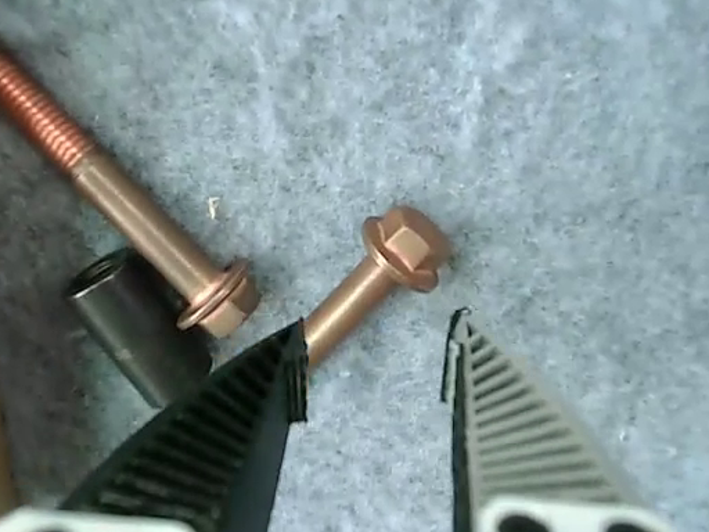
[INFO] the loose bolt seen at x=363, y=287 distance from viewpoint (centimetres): 13.9
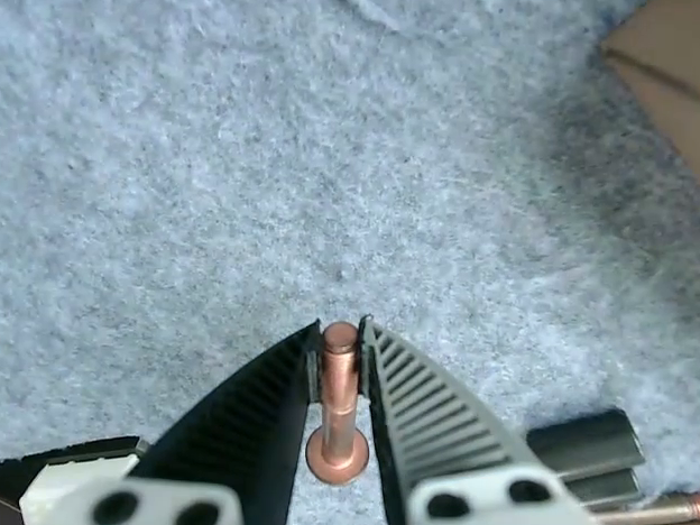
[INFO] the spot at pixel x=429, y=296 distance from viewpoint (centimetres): 15.8
